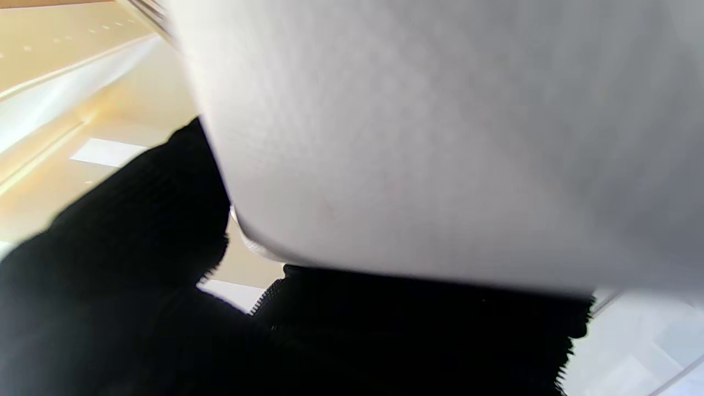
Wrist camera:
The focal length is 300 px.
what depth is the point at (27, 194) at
62.7 cm

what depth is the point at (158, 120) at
63.6 cm

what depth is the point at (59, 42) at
67.5 cm

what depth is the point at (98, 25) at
67.3 cm

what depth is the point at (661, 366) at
49.8 cm

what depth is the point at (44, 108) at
64.9 cm

